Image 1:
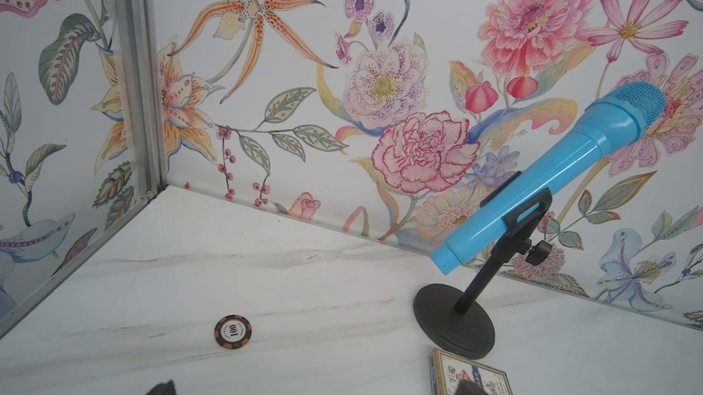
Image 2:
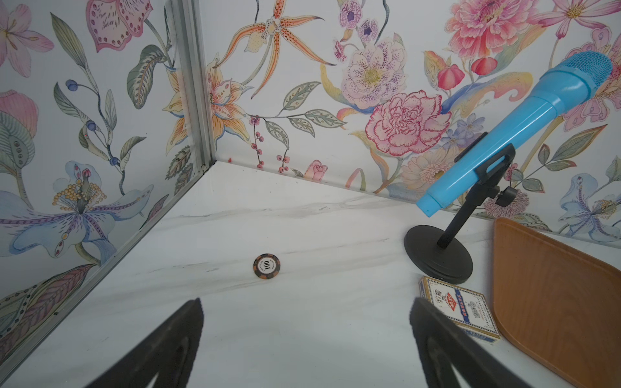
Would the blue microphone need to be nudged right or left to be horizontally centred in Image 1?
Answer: left
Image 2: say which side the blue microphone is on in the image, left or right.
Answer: right
